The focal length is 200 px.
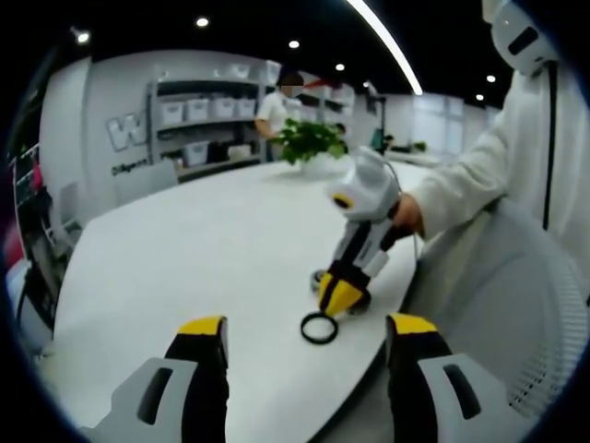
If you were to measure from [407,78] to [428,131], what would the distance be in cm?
154.9

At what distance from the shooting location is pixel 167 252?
36.4 centimetres

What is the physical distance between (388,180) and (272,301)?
0.222 metres

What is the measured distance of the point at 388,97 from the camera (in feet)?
13.142

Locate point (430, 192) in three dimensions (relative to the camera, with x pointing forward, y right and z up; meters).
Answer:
(0.242, 0.187, 0.051)

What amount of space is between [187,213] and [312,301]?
526mm

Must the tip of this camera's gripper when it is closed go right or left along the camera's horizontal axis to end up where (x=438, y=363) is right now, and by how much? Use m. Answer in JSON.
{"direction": "right", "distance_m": 0.053}

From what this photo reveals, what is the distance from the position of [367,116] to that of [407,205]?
17.553 feet

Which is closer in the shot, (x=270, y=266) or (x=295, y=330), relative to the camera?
(x=295, y=330)

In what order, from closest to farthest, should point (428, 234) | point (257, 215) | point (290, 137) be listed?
point (428, 234)
point (257, 215)
point (290, 137)

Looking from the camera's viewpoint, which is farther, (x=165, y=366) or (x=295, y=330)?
(x=295, y=330)

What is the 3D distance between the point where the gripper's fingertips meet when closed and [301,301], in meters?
0.156

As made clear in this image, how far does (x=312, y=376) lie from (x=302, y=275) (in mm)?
171

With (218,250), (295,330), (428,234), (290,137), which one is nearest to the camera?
(295,330)

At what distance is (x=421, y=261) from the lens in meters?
0.336

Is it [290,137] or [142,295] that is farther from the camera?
[290,137]

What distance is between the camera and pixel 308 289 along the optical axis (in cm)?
28.5

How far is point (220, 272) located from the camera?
0.316m

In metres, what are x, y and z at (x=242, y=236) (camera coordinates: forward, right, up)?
(0.431, -0.136, -0.022)

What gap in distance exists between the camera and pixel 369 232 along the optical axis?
255mm

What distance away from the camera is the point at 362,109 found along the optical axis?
14.609 ft

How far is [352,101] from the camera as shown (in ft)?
12.859

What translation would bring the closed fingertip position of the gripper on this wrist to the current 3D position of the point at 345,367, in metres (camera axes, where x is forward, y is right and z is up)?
(0.053, 0.042, -0.094)

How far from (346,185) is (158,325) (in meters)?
0.316

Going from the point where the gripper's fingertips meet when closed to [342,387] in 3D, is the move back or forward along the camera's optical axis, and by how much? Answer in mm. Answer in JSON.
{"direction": "forward", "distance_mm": 32}

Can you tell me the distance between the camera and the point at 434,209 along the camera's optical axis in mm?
238

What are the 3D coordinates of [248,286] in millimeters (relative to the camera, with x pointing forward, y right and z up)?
(289, -85, -94)
